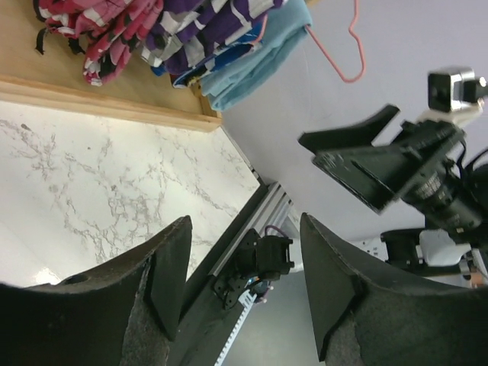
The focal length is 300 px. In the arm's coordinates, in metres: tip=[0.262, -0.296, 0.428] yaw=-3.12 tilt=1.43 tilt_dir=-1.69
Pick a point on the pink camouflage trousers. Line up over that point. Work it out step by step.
Pink camouflage trousers: pixel (116, 26)
Spot straight below the gripper: (42, 299)
Gap right in the image ~ -0.050 m (measured parallel to the ground, though from here the point appears right of the landing spot)
Gap up in the image ~ 0.321 m
Image right, in the arm's axes = (cos(yaw), sin(yaw)) = (cos(-3.12), sin(-3.12)) = (-1.000, -0.022)
Image up, in the arm's axes = (-sin(yaw), cos(yaw)) = (0.022, -1.000)
Move = gap right * image right + gap up * image up = -0.050 * (-1.000, -0.022) + 0.321 * (0.022, -1.000) = (0.057, -0.320) m
Goal = tip + move = (0.262, -0.296) + (0.057, -0.320) = (0.319, -0.616) m
Distance to move = sqrt(0.057**2 + (-0.320)**2) = 0.325 m
Lined up before moving (within 0.02 m)? 0.325 >= 0.02, so no
